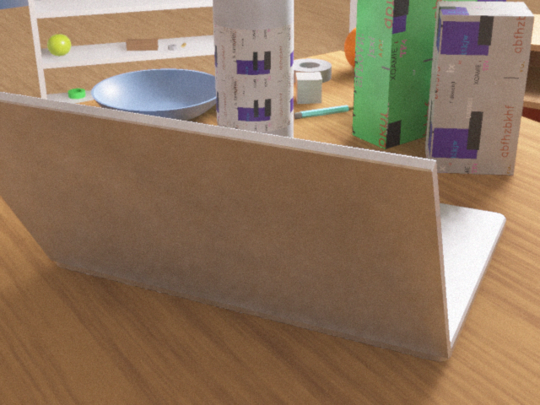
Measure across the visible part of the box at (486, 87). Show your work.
True size ≈ 9.8 cm
Edge pixels: (430, 83), (524, 91)
Apparent size = √((524 − 430)² + (91 − 83)²) = 94 px
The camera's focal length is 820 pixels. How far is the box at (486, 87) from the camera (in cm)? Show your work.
Depth = focal length × true size ÷ apparent size = 820 × 9.8 ÷ 94 = 85.5 cm
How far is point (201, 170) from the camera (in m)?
0.508
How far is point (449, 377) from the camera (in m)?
0.586
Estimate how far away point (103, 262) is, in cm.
68.7
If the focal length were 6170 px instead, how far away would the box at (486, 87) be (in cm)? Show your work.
Depth = focal length × true size ÷ apparent size = 6170 × 9.8 ÷ 94 = 643.3 cm
